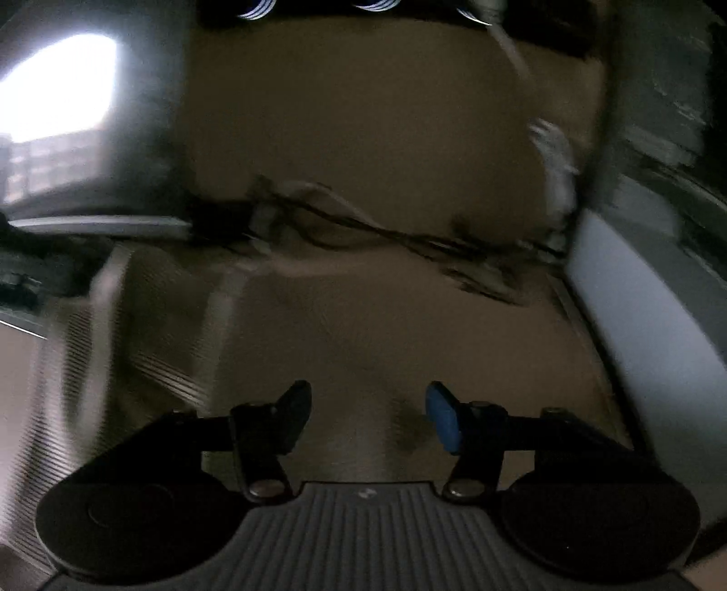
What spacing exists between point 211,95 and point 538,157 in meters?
0.42

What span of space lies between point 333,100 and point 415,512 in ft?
1.32

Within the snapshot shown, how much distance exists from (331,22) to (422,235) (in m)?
0.29

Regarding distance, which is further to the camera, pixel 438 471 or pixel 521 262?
pixel 521 262

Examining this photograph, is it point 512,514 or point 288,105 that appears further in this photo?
point 288,105

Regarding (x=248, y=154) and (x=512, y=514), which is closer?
(x=512, y=514)

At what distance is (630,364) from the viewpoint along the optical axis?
0.20 m

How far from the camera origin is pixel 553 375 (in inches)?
10.58

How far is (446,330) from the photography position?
1.013 feet

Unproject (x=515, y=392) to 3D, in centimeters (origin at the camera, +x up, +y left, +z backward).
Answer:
(-6.7, -11.8, -25.5)

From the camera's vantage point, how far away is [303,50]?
0.30 meters

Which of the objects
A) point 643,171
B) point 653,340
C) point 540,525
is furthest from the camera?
point 643,171

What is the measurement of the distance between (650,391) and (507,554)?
212mm

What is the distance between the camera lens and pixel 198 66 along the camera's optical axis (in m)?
0.31

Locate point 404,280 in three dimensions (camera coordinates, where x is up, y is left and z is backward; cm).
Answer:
(3.3, -3.6, -36.4)

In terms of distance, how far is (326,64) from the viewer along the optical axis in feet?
1.02

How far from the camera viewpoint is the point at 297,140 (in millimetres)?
369

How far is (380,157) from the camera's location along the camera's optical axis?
1.219 feet

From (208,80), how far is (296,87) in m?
0.13

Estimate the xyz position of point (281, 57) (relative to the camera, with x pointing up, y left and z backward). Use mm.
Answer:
(299, 106, -306)

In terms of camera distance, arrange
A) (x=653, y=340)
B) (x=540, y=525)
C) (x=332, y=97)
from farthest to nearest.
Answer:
1. (x=332, y=97)
2. (x=653, y=340)
3. (x=540, y=525)

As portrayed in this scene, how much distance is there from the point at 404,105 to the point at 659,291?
315 millimetres

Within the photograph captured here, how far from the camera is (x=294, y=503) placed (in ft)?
0.17
